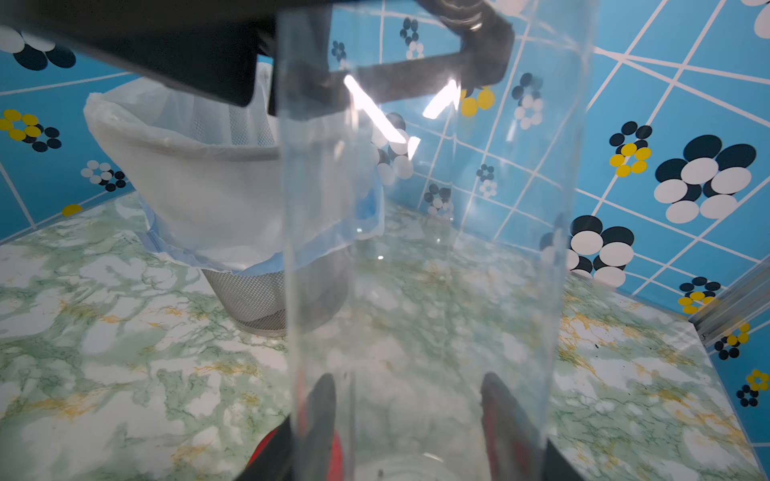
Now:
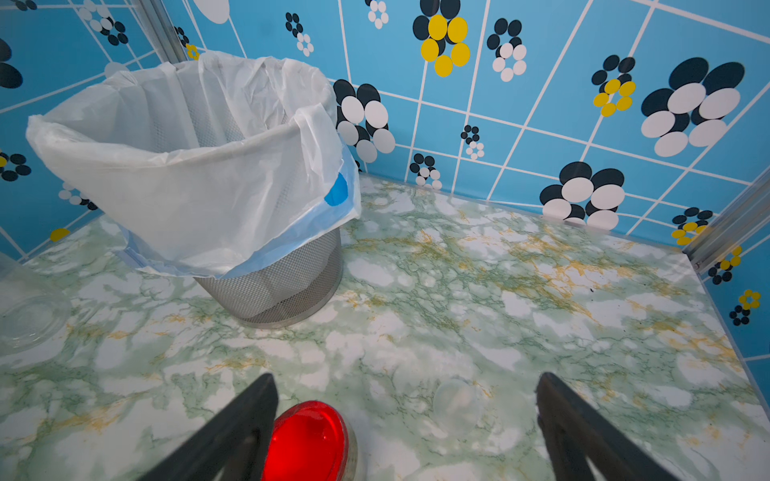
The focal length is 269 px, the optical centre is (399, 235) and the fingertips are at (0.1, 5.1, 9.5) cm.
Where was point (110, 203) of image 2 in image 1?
[145, 183]
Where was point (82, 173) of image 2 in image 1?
[129, 151]
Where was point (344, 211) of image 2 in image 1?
[369, 227]
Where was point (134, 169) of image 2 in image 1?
[179, 156]
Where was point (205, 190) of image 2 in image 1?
[241, 186]
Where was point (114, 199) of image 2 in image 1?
[152, 179]
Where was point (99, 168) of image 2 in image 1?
[146, 149]
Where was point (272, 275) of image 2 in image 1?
[282, 281]
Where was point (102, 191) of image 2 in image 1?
[143, 171]
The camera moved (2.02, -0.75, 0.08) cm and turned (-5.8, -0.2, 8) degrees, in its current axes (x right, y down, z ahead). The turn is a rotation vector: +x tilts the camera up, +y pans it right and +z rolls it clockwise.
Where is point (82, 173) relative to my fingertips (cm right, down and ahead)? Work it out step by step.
Same point in image 1: (129, 151)
Lens distortion: small
With the camera's turn undone = (129, 151) rotated by (5.8, 0.2, -8) degrees = (112, 161)
Shift in x = 112 - 82 = 30 px
Pixels from centre = 112 - 399 = -287 px
Depth = (focal length · move right - pixels from centre · move ahead) / shift = (269 · 2.02 - (-287) · 0.08) / 30 = (543.38 - (-22.96)) / 30 = 566.34 / 30 = 18.9 cm
Right of the camera ≈ -22.4 cm
Down from the camera ≈ -4.1 cm
From the fingertips = (right, down, depth) - fingertips = (-22.4, -4.1, 18.9) - (0.1, 5.1, 9.5) = (-22.5, -9.2, 9.4) cm
Between the fingers? no
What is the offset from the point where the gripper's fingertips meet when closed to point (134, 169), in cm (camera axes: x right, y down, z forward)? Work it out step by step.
Same point in image 1: (179, 156)
Lens distortion: small
With the camera's turn undone = (179, 156) rotated by (5.8, 0.2, -8) degrees = (163, 159)
Shift in x = 163 - 134 = 29 px
Pixels from centre = 163 - 399 = -236 px
Depth = (focal length · move right - pixels from centre · move ahead) / shift = (269 · 2.02 - (-236) · 0.08) / 29 = (543.38 - (-18.88)) / 29 = 562.26 / 29 = 19.4 cm
Right of the camera ≈ -19.3 cm
Down from the camera ≈ -4.4 cm
From the fingertips = (right, down, depth) - fingertips = (-19.3, -4.4, 19.4) - (0.1, 5.1, 9.5) = (-19.4, -9.5, 9.9) cm
Between the fingers? no
